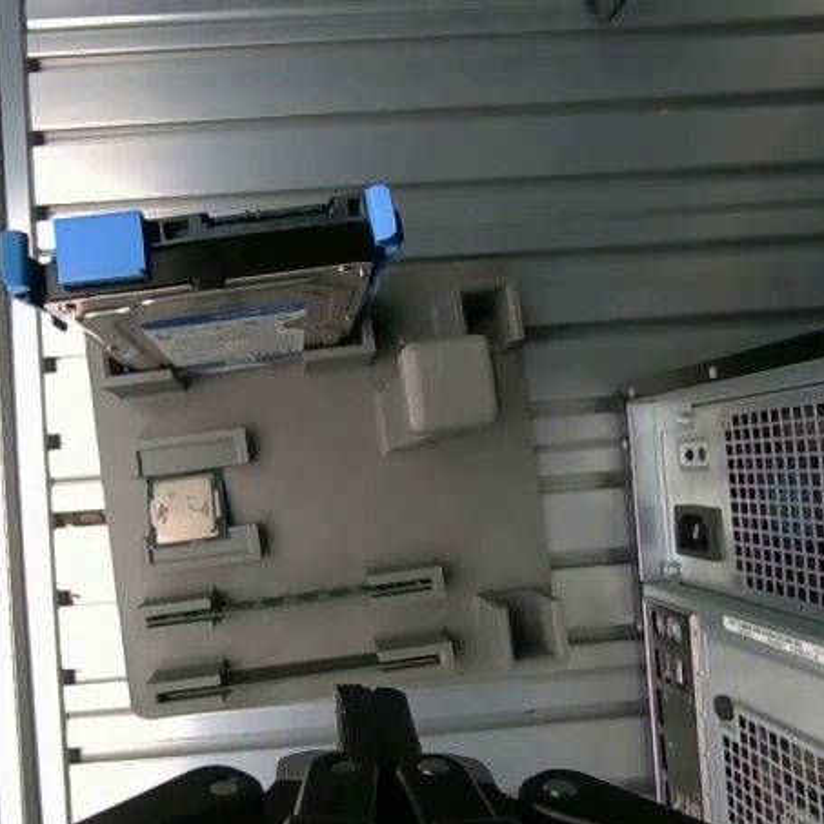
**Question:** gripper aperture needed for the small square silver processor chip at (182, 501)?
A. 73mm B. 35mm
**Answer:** B. 35mm

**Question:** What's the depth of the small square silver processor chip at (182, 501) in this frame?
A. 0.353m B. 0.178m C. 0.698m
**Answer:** A. 0.353m

